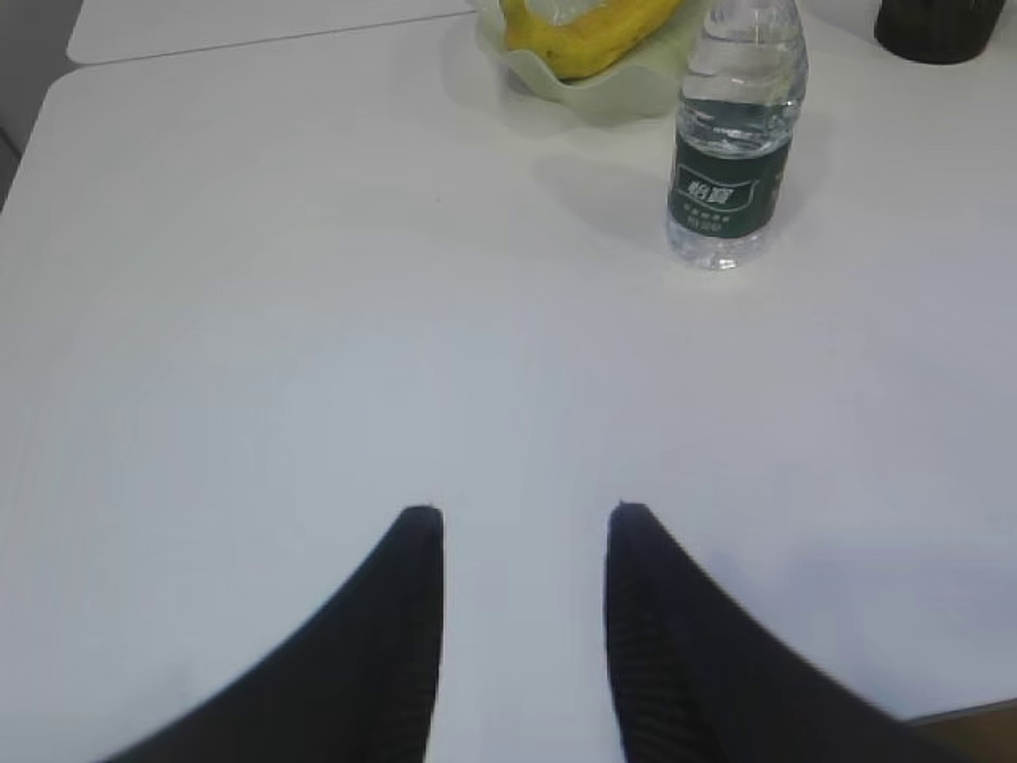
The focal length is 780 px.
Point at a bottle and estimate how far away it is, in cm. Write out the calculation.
Location: (742, 86)
Edges: (677, 115), (788, 144)
Size in pixels = sqrt((788 - 677)^2 + (144 - 115)^2) = 115 px
Actual size: about 5.7 cm
Distance = focal length * actual size / size in pixels = 780 * 5.7 / 115 = 38.7 cm
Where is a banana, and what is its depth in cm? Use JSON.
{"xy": [580, 48], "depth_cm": 55.3}
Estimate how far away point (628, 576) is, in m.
0.10
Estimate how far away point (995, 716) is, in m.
0.30
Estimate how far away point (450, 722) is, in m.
0.32
